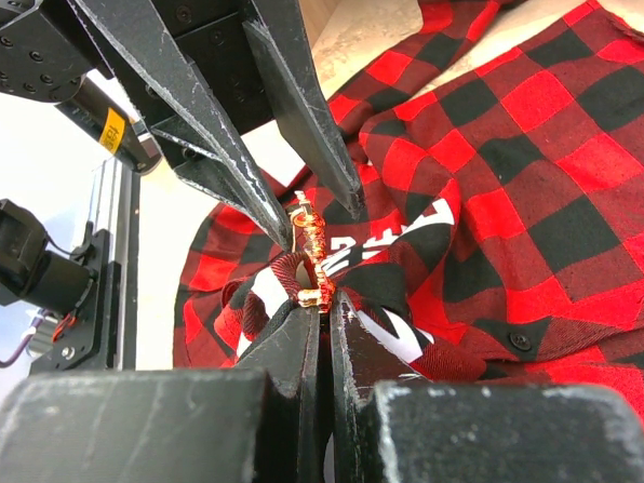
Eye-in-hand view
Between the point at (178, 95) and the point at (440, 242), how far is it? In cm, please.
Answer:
17.6 cm
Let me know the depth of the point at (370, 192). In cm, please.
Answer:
35.4 cm
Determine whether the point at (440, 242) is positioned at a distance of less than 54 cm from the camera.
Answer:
Yep
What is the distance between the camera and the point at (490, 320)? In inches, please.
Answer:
9.7 in
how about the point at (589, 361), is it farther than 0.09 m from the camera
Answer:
Yep
